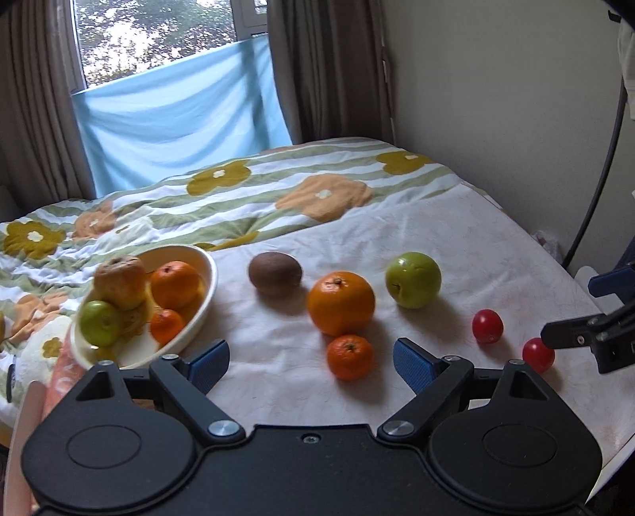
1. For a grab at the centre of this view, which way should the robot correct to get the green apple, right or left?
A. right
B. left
A
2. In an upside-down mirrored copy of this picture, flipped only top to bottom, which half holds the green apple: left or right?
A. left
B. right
B
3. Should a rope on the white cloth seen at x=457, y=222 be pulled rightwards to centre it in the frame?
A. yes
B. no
B
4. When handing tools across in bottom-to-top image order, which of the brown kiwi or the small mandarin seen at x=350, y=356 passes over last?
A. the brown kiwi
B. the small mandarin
A
